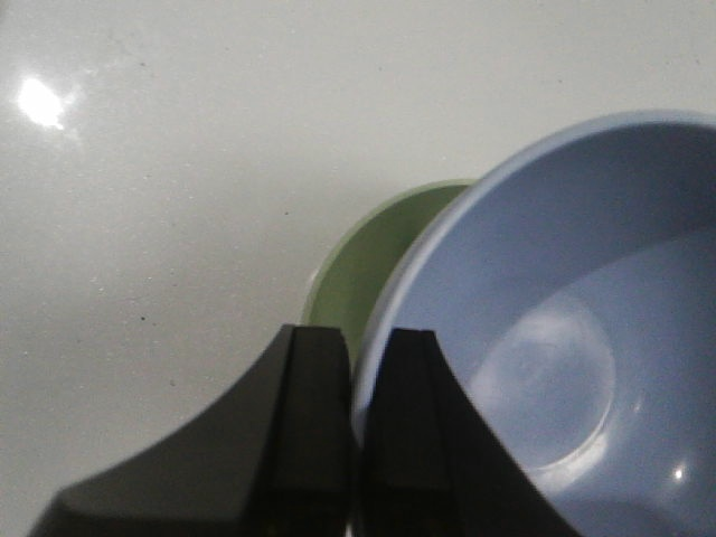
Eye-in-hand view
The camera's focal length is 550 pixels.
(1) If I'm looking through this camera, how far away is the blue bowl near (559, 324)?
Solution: 6.3in
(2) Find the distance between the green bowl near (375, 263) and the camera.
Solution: 8.8in
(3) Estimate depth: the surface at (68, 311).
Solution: 9.6in
